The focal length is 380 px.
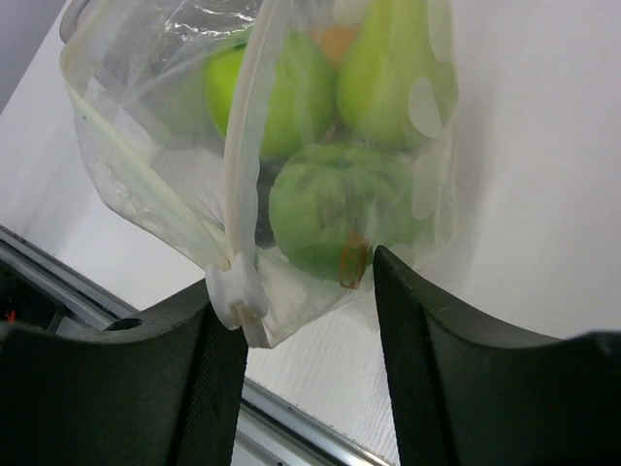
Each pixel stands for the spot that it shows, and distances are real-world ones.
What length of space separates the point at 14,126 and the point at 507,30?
691 millimetres

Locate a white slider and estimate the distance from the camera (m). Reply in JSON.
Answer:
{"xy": [232, 290], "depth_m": 0.094}

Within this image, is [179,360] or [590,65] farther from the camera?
[590,65]

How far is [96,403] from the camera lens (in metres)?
0.050

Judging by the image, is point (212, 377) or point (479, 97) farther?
point (479, 97)

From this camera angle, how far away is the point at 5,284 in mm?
446

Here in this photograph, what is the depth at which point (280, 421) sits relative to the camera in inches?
11.66

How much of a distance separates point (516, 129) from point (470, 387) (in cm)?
28.8

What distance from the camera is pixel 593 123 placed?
0.901ft

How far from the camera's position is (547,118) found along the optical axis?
0.942 feet

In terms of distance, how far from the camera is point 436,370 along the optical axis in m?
0.078

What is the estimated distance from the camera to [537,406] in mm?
48

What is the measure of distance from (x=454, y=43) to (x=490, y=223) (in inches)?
6.80

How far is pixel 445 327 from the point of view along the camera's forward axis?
7.8 cm

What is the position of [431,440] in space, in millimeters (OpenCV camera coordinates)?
(27, 47, 86)

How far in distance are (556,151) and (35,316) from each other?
21.38 inches

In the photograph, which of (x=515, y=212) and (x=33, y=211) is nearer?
(x=515, y=212)

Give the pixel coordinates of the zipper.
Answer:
(250,125)

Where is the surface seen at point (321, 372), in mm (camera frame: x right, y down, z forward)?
(5, 107, 296)
